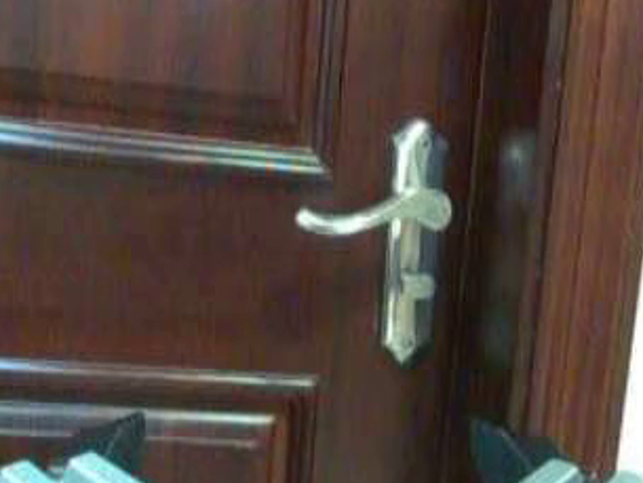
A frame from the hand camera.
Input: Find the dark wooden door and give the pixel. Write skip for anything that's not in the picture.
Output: (32, 9)
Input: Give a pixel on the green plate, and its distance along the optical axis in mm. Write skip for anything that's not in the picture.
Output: skip
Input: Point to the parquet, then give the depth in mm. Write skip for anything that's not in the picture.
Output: skip
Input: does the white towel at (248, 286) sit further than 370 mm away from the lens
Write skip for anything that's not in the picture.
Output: skip
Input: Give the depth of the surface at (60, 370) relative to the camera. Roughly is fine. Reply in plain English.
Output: The surface at (60, 370) sits about 508 mm away.
